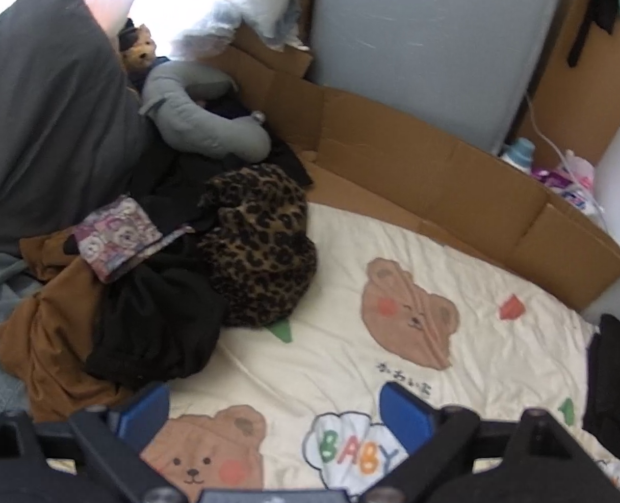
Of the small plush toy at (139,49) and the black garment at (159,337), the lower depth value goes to the black garment.
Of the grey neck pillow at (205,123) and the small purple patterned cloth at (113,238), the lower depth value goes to the small purple patterned cloth.
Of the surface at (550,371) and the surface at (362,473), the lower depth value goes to the surface at (362,473).
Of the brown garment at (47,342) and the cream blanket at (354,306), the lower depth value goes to the brown garment.
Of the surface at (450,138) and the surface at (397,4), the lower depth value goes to the surface at (397,4).
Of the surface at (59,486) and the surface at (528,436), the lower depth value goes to the surface at (59,486).
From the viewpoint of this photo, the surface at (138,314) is 44.2cm away.
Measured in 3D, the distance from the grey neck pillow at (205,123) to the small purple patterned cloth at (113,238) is 31.2cm.
